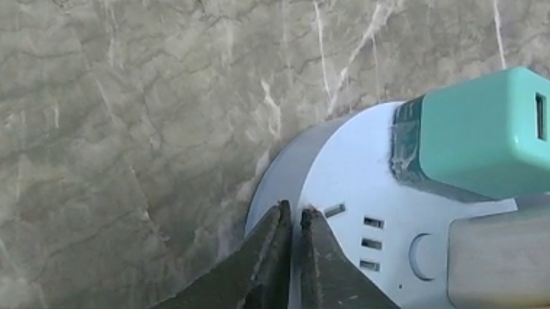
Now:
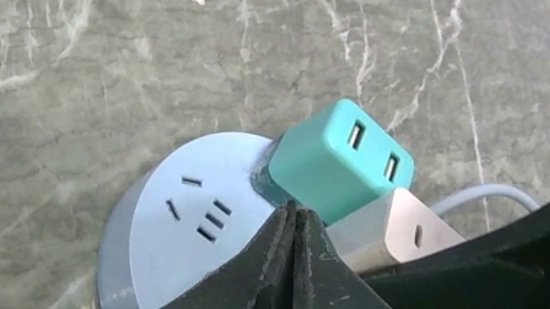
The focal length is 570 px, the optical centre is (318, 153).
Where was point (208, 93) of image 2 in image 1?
[33, 60]
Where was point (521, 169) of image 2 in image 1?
out of view
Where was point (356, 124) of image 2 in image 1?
moved
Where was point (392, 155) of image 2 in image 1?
moved
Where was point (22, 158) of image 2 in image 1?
out of view
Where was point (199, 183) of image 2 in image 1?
moved
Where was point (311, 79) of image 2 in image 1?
out of view
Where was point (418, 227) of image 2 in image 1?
moved
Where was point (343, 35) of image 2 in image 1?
out of view
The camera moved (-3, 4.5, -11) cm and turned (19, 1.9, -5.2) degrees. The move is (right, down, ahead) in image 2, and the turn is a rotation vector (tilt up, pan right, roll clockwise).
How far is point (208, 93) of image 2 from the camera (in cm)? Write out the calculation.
In image 1: (33, 60)
Lens distortion: small
With the camera's turn undone = (33, 60) rotated by (-19, -1.9, 5.2) degrees = (12, 224)
Parallax in x = 12 - 208 = -196 px
Pixels from centre = 12 - 318 = -306 px
Depth = (focal length * move right - pixels from centre * move ahead) / parallax = (570 * (-3) - (-306) * (-11)) / (-196) = (-1710 - 3366) / (-196) = -5076 / (-196) = 25.9 cm
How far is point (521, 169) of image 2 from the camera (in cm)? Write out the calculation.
In image 1: out of view, so can't triangulate
Depth by eye ~ 41.2 cm
